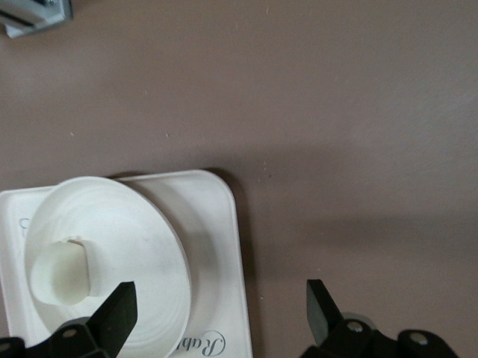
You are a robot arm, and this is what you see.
The distance from the camera to the bun at 63,274 is 10 inches.
Width-wise, the bun at 63,274 comes in at 2 inches.
